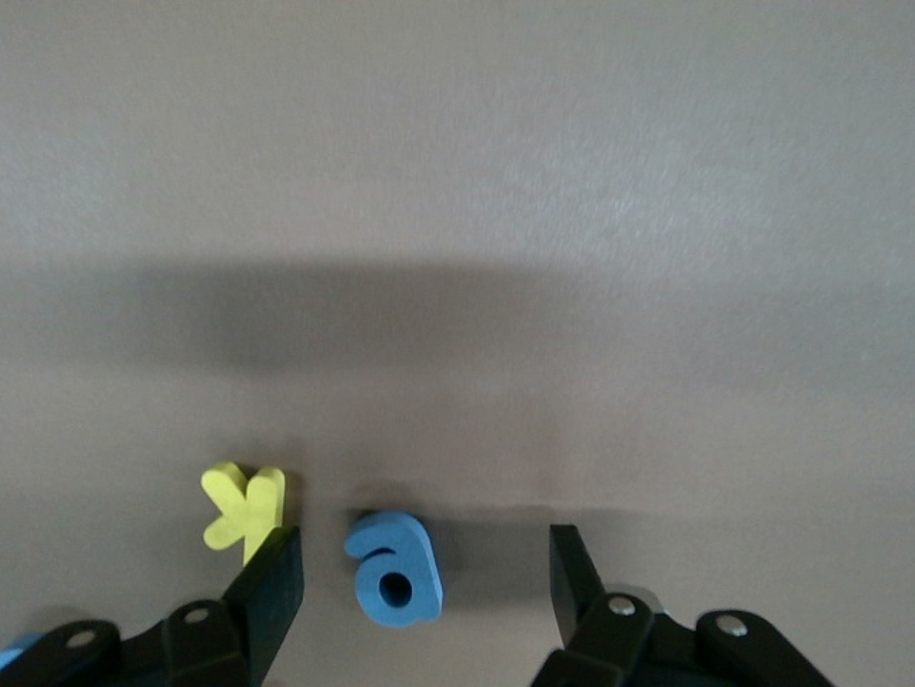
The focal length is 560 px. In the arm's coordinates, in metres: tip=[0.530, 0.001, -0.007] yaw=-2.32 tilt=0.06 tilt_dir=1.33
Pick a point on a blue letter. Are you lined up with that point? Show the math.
Blue letter: pixel (393, 566)
Spot straight below the gripper: (424, 547)
Offset right in the image: about -0.009 m
Offset up in the image: about -0.003 m
Image right, in the arm's axes = (cos(yaw), sin(yaw)) = (cos(-2.32), sin(-2.32)) = (-0.681, -0.732)
Image up, in the arm's axes = (-sin(yaw), cos(yaw)) = (0.732, -0.681)
Move = offset right * image right + offset up * image up = -0.009 * (-0.681, -0.732) + (-0.003) * (0.732, -0.681) = (0.004, 0.009) m
Goal = tip + move = (0.530, 0.001) + (0.004, 0.009) = (0.534, 0.010) m
Distance to move = sqrt(0.004^2 + 0.009^2) = 0.010 m
Lined up (within 0.02 m)? 0.010 < 0.02, so yes
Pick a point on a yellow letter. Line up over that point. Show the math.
Yellow letter: pixel (248, 510)
Spot straight below the gripper: (424, 547)
Offset right in the image: about -0.049 m
Offset up in the image: about 0.015 m
Image right, in the arm's axes = (cos(yaw), sin(yaw)) = (cos(-2.32), sin(-2.32)) = (-0.681, -0.732)
Image up, in the arm's axes = (-sin(yaw), cos(yaw)) = (0.732, -0.681)
Move = offset right * image right + offset up * image up = -0.049 * (-0.681, -0.732) + 0.015 * (0.732, -0.681) = (0.044, 0.026) m
Goal = tip + move = (0.530, 0.001) + (0.044, 0.026) = (0.574, 0.027) m
Distance to move = sqrt(0.044^2 + 0.026^2) = 0.051 m
Lined up before moving (within 0.02 m)? 0.051 >= 0.02, so no
